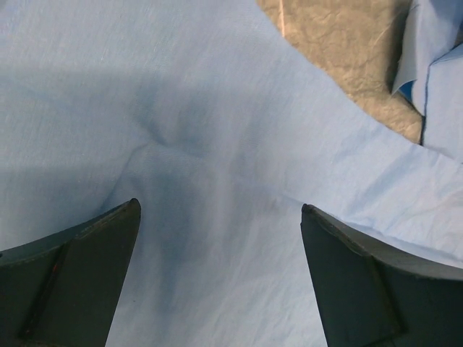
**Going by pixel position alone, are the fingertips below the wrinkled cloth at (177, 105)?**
Yes

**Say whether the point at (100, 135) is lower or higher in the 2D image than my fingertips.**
Higher

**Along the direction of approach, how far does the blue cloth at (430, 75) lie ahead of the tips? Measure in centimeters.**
17.0 centimeters

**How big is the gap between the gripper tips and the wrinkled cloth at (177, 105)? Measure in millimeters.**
64 millimeters

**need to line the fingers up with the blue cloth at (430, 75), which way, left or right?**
Right

